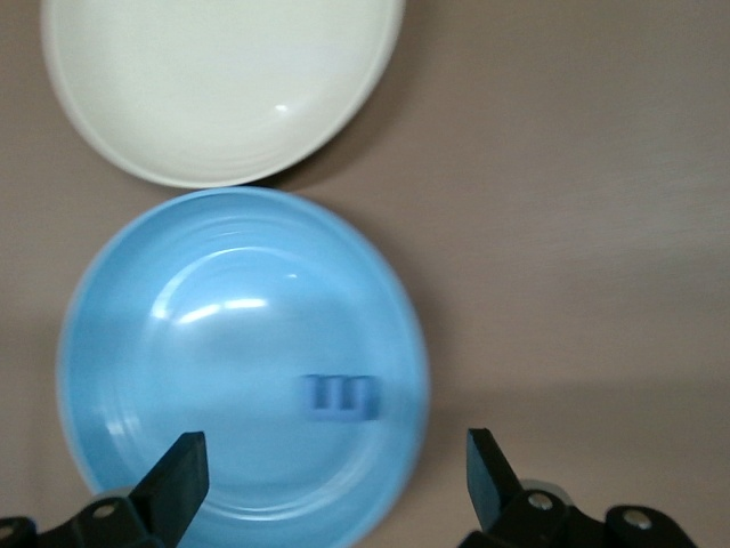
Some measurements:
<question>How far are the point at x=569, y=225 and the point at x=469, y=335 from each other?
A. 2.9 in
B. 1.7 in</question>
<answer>A. 2.9 in</answer>
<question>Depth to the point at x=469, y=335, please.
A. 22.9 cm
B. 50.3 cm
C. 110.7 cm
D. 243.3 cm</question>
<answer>A. 22.9 cm</answer>
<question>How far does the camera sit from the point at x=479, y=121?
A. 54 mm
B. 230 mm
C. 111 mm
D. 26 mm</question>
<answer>B. 230 mm</answer>
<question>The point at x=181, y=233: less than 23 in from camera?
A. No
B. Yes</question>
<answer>B. Yes</answer>
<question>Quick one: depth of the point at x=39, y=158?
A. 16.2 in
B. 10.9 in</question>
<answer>B. 10.9 in</answer>
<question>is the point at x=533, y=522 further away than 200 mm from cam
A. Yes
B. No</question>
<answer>B. No</answer>
